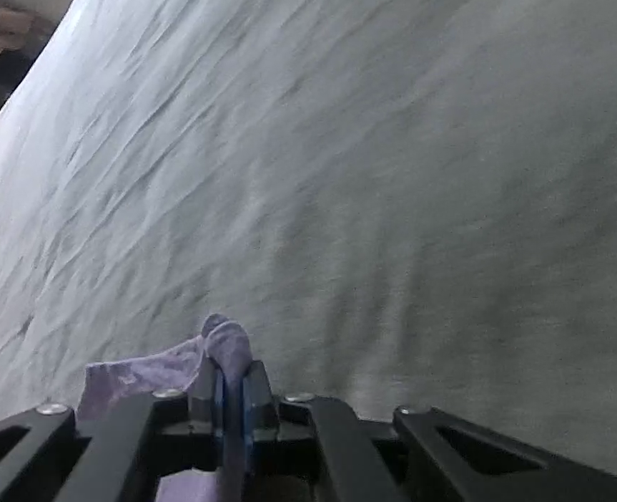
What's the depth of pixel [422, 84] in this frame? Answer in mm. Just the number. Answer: 178
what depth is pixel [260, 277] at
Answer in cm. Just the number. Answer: 20.9
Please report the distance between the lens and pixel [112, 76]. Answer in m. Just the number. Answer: 0.539
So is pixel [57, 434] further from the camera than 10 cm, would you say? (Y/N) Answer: N
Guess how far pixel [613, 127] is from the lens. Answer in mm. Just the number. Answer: 118
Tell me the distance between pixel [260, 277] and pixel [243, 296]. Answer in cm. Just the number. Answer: 1.2
